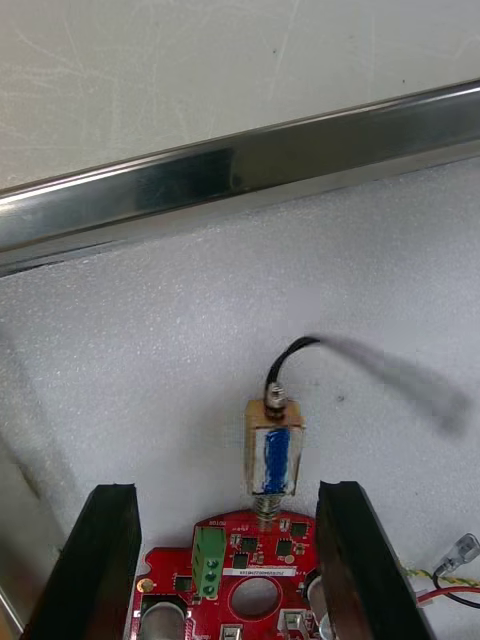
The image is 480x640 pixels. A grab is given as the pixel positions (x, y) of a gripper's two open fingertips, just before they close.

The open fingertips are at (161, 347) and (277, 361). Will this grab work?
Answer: No

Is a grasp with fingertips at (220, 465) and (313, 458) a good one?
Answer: Yes

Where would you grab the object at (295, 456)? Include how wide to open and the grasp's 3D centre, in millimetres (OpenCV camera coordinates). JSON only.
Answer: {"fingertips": [[210, 432], [324, 428]], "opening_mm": 38, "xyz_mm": [12, 40, 129]}

